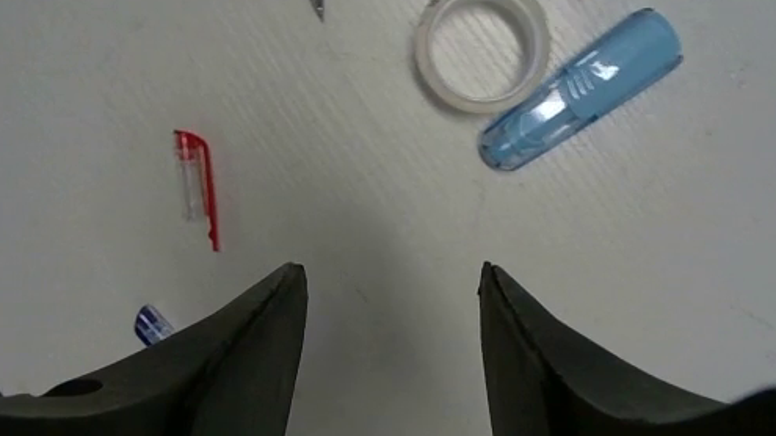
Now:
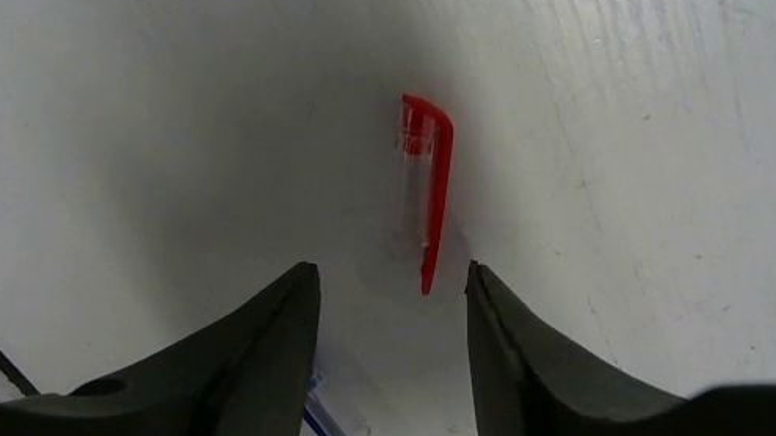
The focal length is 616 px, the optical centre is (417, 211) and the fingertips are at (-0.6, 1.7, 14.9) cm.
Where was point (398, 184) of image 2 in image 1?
[184, 182]
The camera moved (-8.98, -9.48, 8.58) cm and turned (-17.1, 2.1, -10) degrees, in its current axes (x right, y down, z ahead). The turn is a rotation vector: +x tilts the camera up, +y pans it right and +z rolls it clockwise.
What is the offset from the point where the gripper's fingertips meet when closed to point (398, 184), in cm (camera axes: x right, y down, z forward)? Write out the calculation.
In image 1: (184, 182)
Lens distortion: small
With the camera's turn undone = (184, 182) rotated by (17.1, -2.1, 10) degrees = (166, -59)
Shift in y = -59 - 184 = -243 px
Pixels from centre = -59 - 211 = -270 px
Depth = (focal length · move down - pixels from centre · move ahead) / shift = (616 · (-9.48) - (-270) · 8.58) / (-243) = (-5839.68 - (-2316.6)) / (-243) = -3523.08 / (-243) = 14.5 cm
Right of the camera = (x - centre x) · depth / focal length = (398 - 417) · 14.5 / 616 = -0.4 cm
Down from the camera = (y - centre y) · depth / focal length = (184 - 211) · 14.5 / 616 = -0.6 cm
From the fingertips = (right, down, depth) - fingertips = (-0.4, -0.6, 14.5) - (-0.6, 1.7, 14.9) = (0.2, -2.3, -0.4) cm
If I closed now, would that point be between the fingertips? maybe
